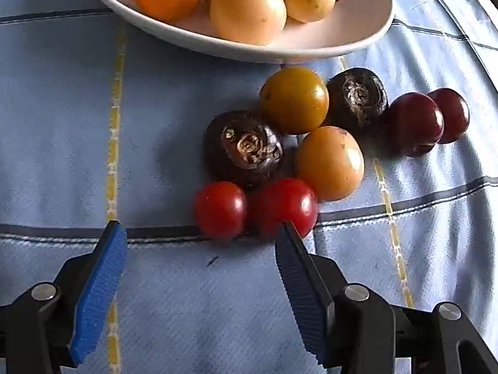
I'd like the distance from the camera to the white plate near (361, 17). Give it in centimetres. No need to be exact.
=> 23 cm
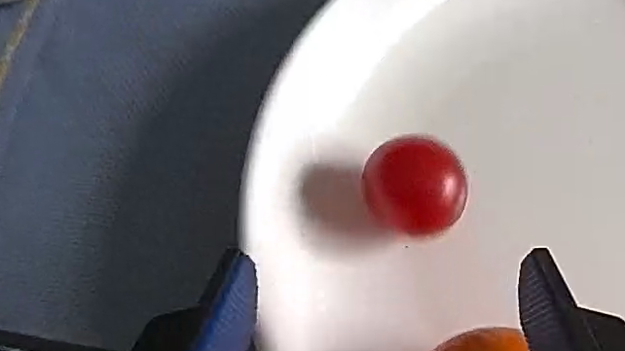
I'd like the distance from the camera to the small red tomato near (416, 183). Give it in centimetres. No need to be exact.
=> 17 cm
